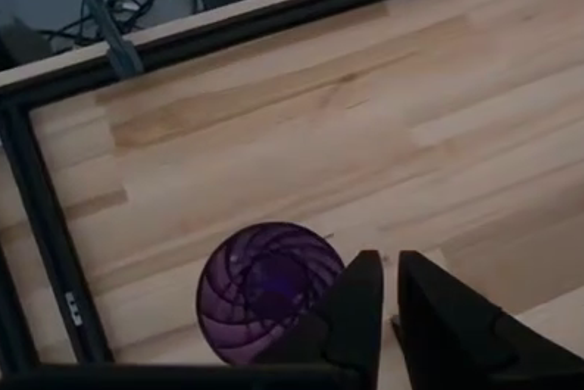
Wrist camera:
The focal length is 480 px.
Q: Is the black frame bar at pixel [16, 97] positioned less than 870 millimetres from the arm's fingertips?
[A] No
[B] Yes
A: B
